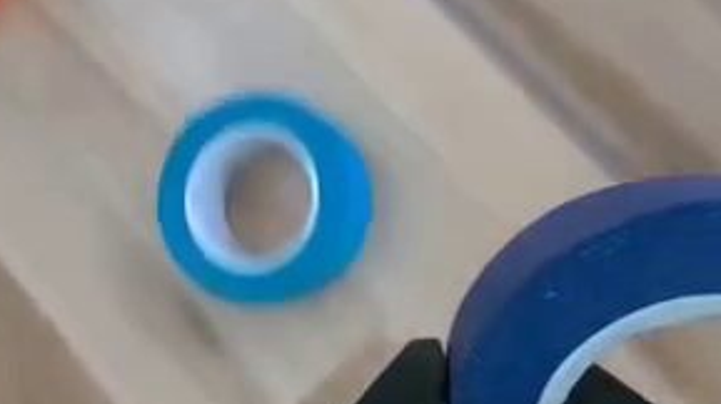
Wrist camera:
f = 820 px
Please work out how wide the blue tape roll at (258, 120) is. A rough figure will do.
approximately 6 cm
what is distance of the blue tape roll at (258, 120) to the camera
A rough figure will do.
approximately 24 cm
